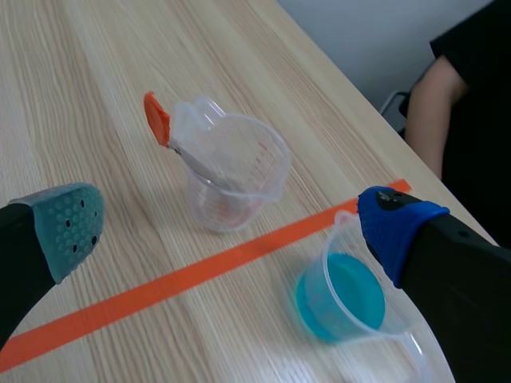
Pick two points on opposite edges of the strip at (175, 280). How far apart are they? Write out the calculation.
Actual span ≈ 1.9 cm
Edges: (172, 272), (181, 292)
Apparent span = √((181 − 172)² + (292 − 272)²) = 22 px
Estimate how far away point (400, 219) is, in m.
0.091
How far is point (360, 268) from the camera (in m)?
0.300
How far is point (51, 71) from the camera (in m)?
0.372
